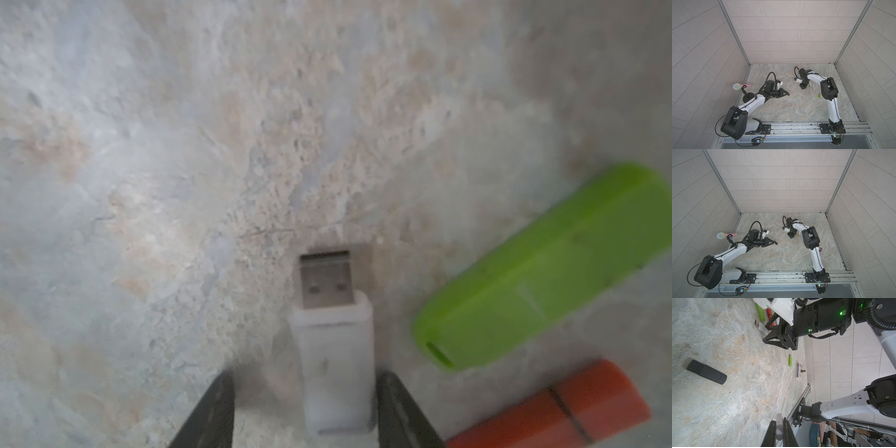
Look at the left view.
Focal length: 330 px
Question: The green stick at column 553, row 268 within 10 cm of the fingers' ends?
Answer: Yes

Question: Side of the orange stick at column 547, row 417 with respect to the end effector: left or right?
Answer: Right

